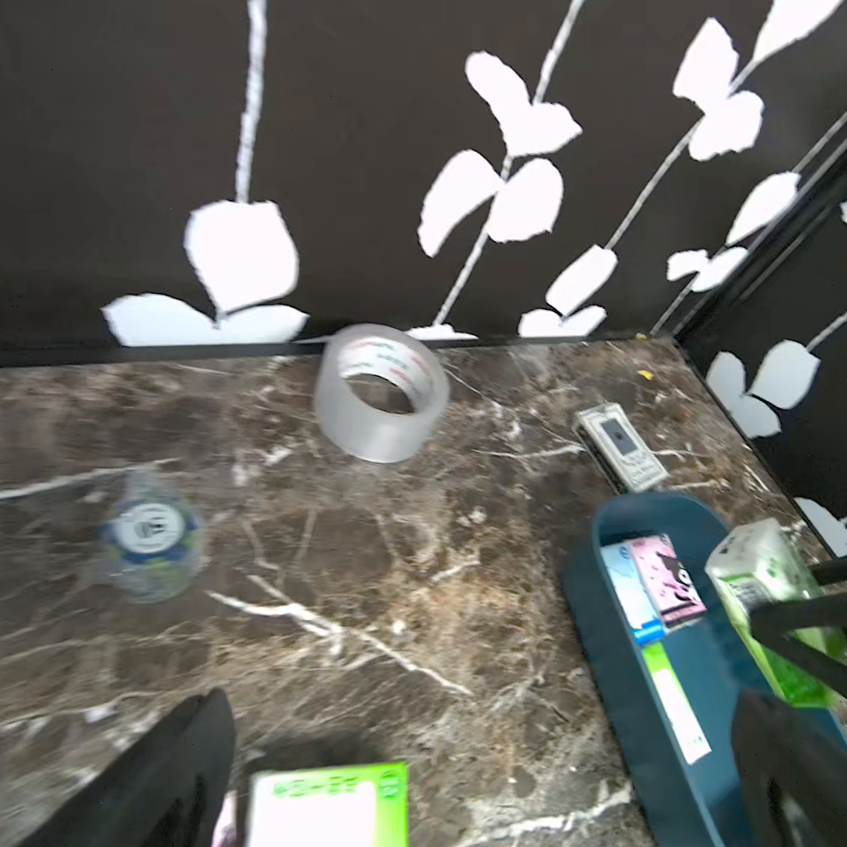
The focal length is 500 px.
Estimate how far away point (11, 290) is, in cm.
31.3
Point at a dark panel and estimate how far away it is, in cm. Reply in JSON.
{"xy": [621, 445], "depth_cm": 51.8}
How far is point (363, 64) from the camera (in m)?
0.305
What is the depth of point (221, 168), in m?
0.314
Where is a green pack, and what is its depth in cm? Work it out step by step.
Position in the image: (329, 829)
Edge pixels: (246, 827), (408, 827)
Span in pixels = 408 - 246 = 162 px
True span ≈ 7.4 cm
Depth = focal length · true span / span in pixels = 500 · 7.4 / 162 = 22.8 cm
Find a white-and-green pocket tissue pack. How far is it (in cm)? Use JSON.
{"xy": [763, 573], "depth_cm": 23.8}
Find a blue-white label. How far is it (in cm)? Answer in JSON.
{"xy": [148, 533], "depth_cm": 24.8}
